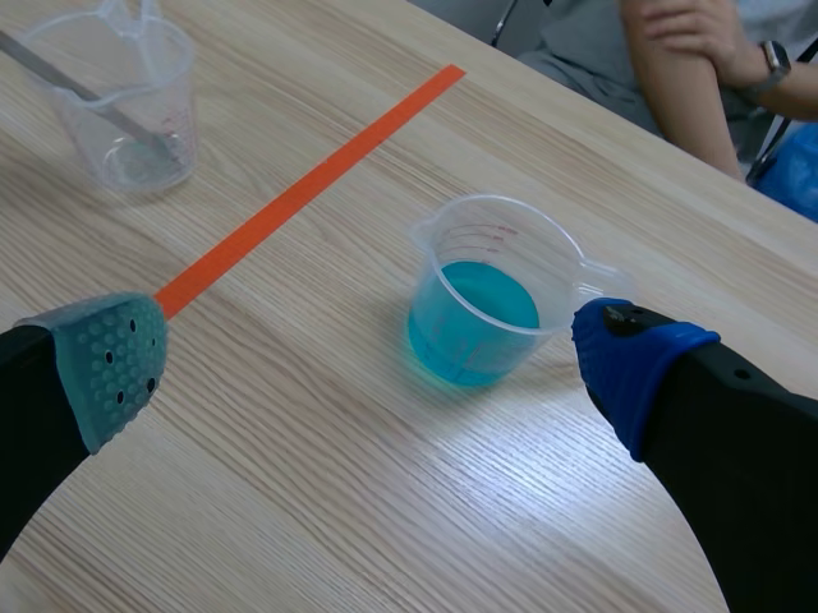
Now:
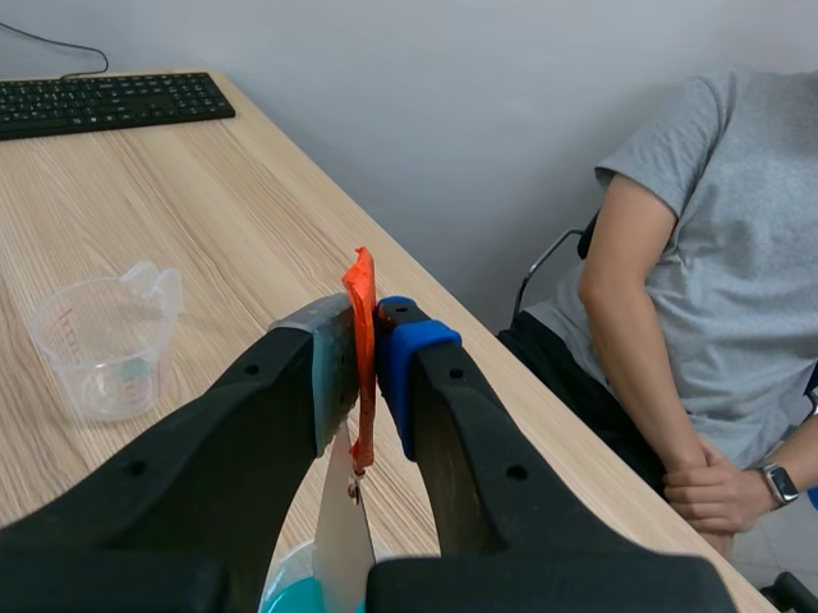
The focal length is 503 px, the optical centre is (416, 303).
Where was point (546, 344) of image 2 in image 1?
hidden
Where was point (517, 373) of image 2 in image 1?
[546, 87]
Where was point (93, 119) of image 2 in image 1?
out of view
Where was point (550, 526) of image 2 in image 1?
on the gripper
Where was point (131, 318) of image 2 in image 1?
[126, 79]
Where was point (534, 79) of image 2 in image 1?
out of view
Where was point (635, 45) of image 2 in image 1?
out of view
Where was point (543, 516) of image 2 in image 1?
on the gripper
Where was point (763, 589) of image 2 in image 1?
hidden
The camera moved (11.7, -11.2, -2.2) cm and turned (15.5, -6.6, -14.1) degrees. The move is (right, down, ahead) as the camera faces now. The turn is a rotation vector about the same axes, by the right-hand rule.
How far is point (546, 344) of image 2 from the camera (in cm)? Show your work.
In image 1: hidden, so can't triangulate
Depth by eye ≈ 78.5 cm
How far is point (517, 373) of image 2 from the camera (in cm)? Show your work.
In image 1: (546, 87)
Lens distortion: small
Without the rotation = (546, 87) rotated by (-15.5, 6.6, 14.1) degrees = (631, 271)
Shift in x = 631 - 517 = 114 px
Pixels from centre = 631 - 416 = 215 px
Depth = (focal length · move right - pixels from centre · move ahead) / shift = (503 · 11.7 - 215 · (-2.2)) / 114 = (5885.1 - (-473)) / 114 = 6358.1 / 114 = 55.8 cm
